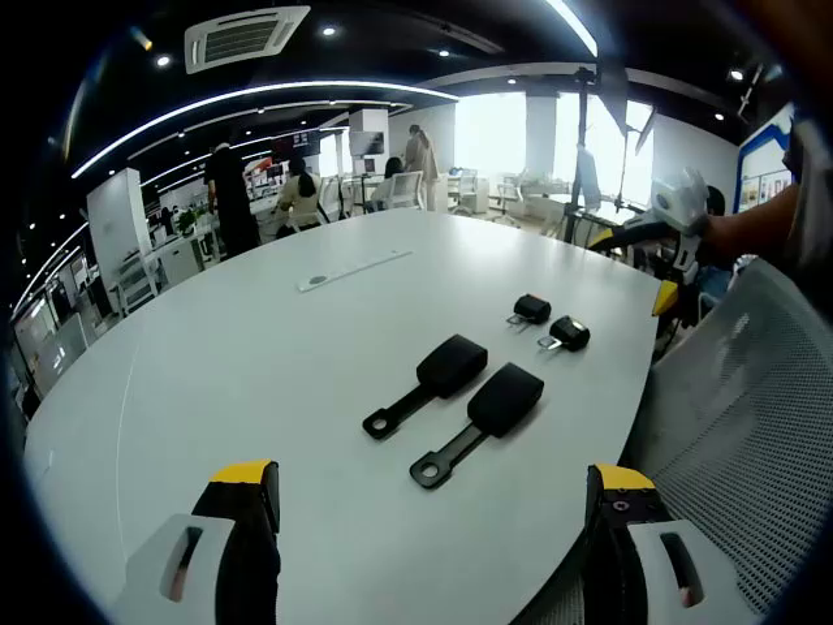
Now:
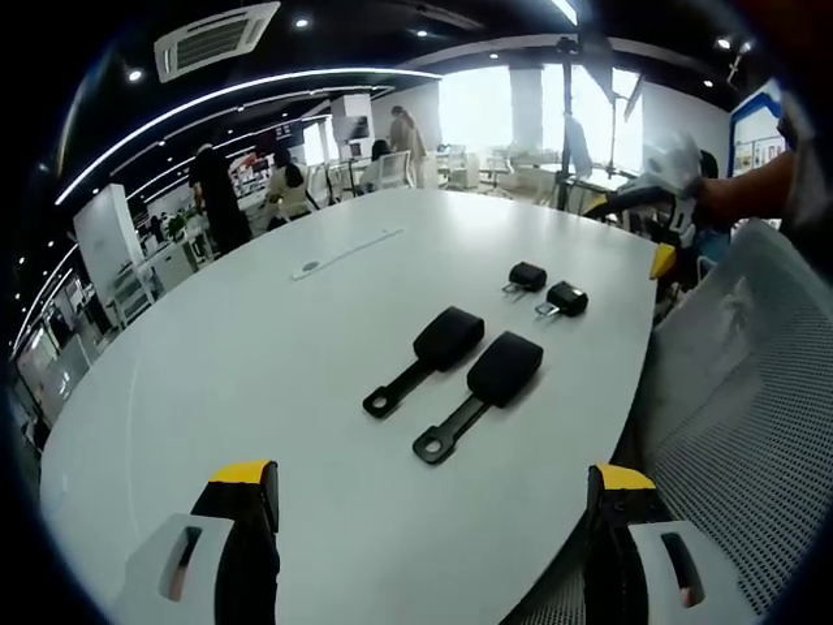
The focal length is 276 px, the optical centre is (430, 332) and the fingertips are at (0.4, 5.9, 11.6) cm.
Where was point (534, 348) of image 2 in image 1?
[535, 381]
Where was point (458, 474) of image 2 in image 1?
[454, 500]
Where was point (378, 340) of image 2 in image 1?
[381, 362]
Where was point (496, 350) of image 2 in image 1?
[498, 381]
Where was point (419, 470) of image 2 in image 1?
[415, 493]
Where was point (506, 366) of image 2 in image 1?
[507, 397]
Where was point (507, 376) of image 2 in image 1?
[507, 407]
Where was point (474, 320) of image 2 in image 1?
[478, 350]
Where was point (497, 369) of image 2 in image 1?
[498, 399]
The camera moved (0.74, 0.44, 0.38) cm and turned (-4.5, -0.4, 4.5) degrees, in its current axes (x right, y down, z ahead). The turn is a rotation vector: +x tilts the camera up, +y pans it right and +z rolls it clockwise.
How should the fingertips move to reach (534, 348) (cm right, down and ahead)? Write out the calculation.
Same point in image 1: (535, 381)
Lens distortion: small
With the camera's turn undone = (535, 381) rotated by (4.5, 0.4, -4.5) degrees = (539, 351)
Disparity in x = 539 - 534 = 5 px, too small to triangulate
Depth ≈ 25.2 cm
Right of the camera ≈ 9.9 cm
Down from the camera ≈ 1.5 cm
From the fingertips = (right, down, depth) - fingertips = (9.9, 1.5, 25.2) - (0.4, 5.9, 11.6) = (9.5, -4.4, 13.6) cm
Between the fingers? no
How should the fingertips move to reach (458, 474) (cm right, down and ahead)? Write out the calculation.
Same point in image 1: (454, 500)
Lens distortion: too large to triangulate
Depth ≈ 19.5 cm
Right of the camera ≈ 2.2 cm
Down from the camera ≈ 11.1 cm
From the fingertips = (right, down, depth) - fingertips = (2.2, 11.1, 19.5) - (0.4, 5.9, 11.6) = (1.8, 5.2, 7.9) cm
Between the fingers? no
